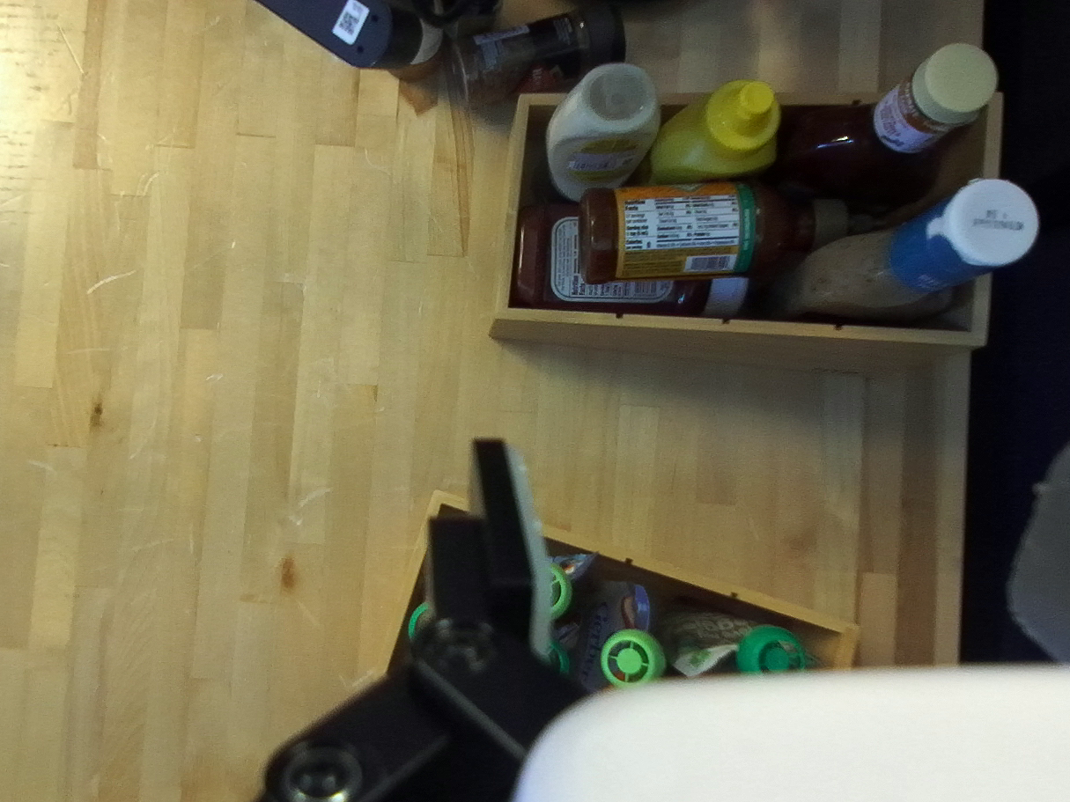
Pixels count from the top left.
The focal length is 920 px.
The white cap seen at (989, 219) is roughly 4.4 centimeters across.
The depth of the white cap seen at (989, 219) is 42.8 centimeters.
